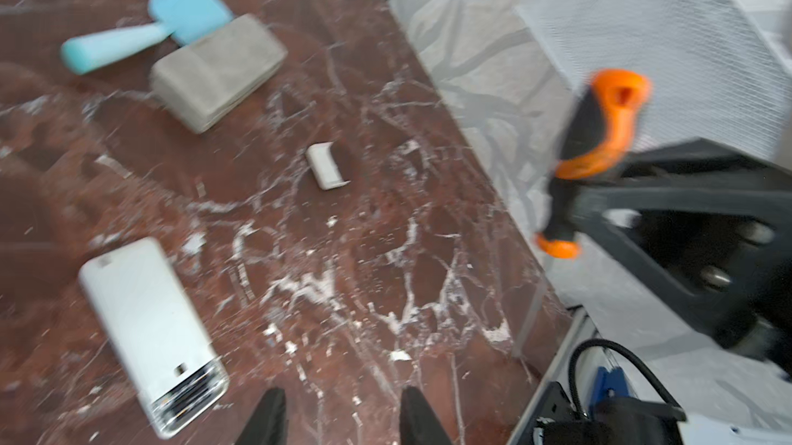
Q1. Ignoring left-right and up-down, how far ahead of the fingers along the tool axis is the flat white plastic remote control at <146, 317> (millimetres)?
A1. 147 mm

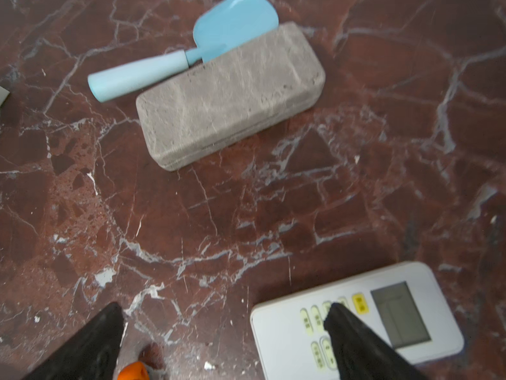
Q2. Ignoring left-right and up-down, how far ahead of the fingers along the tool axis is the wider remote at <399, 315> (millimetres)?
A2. 37 mm

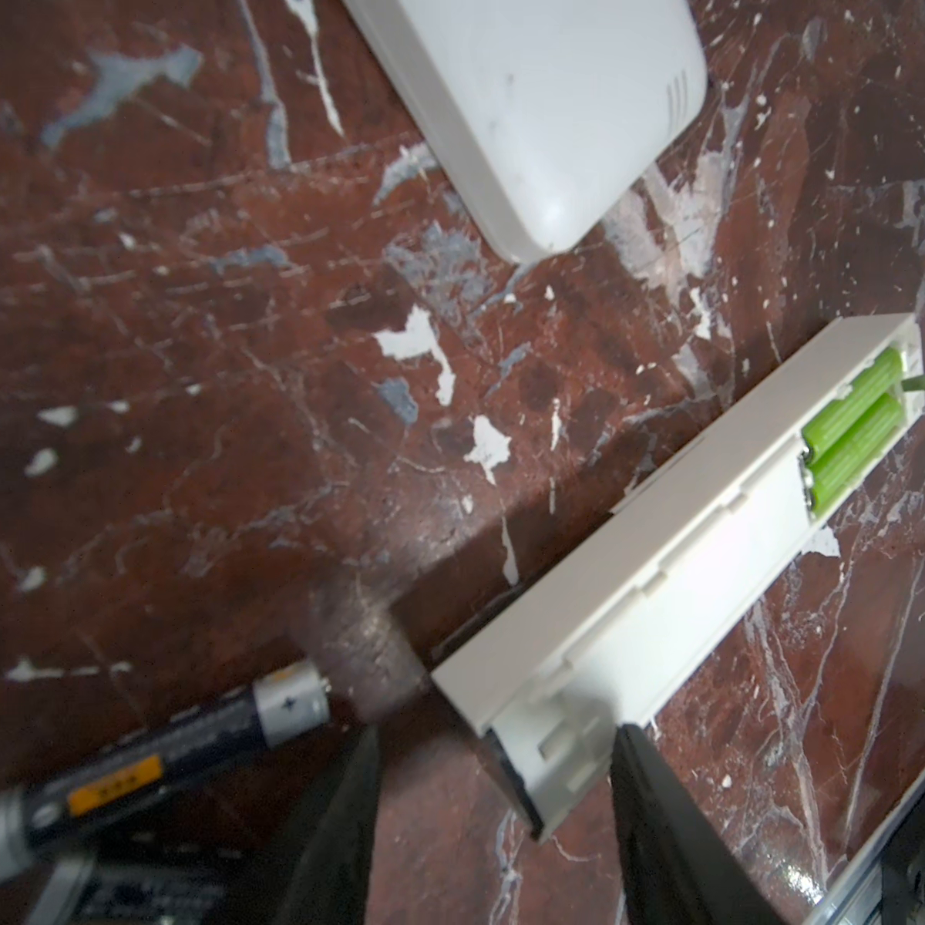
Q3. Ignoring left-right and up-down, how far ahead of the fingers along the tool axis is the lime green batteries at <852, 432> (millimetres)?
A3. 57 mm

